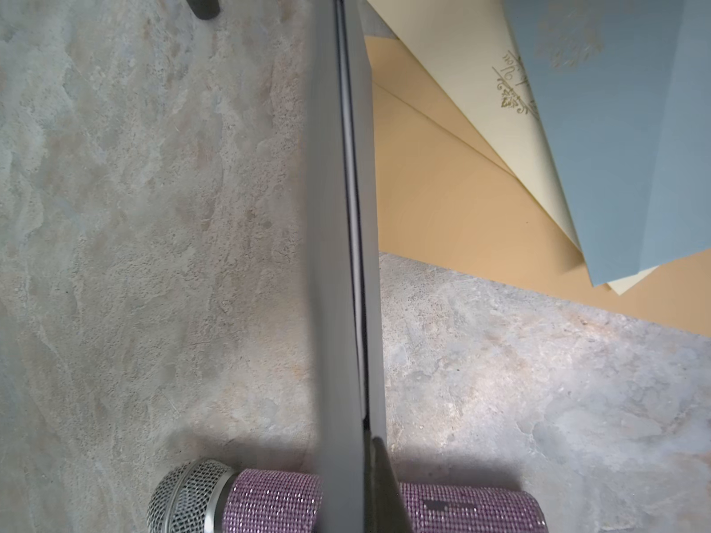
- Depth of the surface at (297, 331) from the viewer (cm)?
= 19.3
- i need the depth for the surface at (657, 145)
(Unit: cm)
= 14.2
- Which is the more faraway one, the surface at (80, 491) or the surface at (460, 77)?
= surface at (80, 491)
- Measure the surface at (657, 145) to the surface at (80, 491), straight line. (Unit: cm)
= 44.4
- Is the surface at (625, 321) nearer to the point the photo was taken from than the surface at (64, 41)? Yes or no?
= yes
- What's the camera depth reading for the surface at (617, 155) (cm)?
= 14.5
